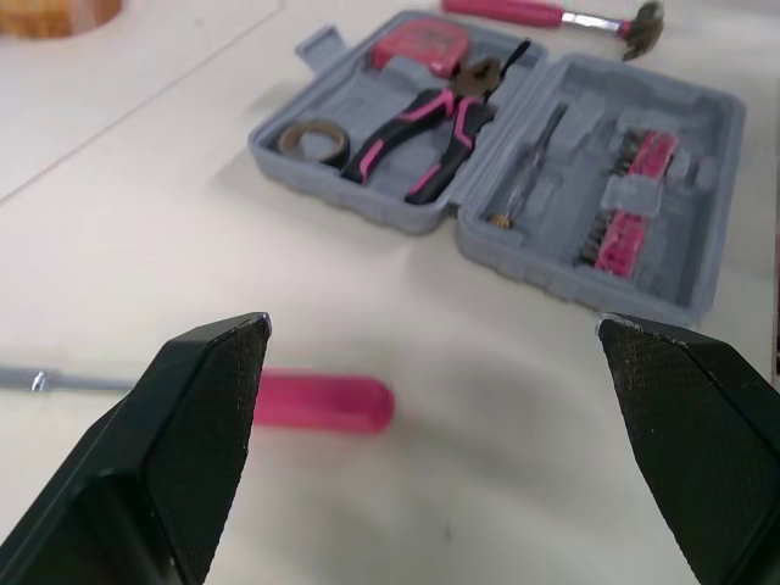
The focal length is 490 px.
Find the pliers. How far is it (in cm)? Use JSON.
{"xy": [461, 100], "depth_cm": 30.6}
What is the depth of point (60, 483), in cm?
5.6
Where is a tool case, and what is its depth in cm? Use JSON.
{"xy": [613, 100], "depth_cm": 31.7}
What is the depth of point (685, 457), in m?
0.07
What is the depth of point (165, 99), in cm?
32.4
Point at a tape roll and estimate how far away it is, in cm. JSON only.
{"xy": [290, 137], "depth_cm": 28.3}
